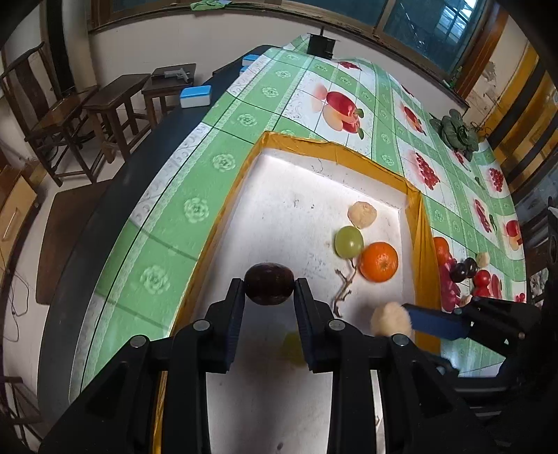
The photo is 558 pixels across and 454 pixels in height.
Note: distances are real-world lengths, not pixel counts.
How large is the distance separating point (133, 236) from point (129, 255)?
0.014 m

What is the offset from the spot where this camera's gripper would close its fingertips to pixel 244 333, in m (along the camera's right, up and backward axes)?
(-0.017, -0.040, -0.010)

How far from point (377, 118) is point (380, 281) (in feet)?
0.975

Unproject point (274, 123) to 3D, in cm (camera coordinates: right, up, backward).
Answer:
(0.7, 12.5, -23.3)

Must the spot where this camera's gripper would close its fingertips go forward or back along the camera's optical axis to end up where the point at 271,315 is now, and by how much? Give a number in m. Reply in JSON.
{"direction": "forward", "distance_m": 0.020}

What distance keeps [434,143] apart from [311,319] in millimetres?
553

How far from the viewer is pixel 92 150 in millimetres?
1066

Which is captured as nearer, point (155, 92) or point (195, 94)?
point (195, 94)

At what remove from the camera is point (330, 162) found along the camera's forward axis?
0.672ft

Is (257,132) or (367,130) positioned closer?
(257,132)

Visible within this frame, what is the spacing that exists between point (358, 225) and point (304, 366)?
0.138 metres

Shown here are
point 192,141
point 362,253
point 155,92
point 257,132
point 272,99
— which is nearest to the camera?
point 362,253

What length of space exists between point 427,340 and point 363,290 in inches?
3.08

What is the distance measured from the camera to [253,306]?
0.495ft

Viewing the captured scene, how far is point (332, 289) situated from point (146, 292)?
0.480ft

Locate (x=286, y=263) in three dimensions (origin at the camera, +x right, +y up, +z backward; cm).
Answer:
(1.5, -2.8, -17.1)

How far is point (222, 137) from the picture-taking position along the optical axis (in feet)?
0.690

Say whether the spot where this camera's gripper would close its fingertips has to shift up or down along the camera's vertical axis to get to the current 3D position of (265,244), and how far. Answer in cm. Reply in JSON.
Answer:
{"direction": "up", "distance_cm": 2.2}

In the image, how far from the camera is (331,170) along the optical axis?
0.213 m

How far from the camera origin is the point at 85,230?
0.484 feet

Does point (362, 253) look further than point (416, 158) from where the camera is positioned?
No

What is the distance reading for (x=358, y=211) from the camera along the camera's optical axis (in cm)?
19.2

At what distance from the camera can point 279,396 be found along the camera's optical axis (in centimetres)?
12.2

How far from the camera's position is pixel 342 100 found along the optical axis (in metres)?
0.280

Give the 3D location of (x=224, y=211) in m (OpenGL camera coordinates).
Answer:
(-0.029, 0.012, -0.141)

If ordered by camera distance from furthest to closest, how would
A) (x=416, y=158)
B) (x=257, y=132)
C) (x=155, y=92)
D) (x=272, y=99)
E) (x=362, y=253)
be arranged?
(x=155, y=92) → (x=416, y=158) → (x=272, y=99) → (x=257, y=132) → (x=362, y=253)

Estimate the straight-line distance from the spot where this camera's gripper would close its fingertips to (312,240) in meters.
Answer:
0.071
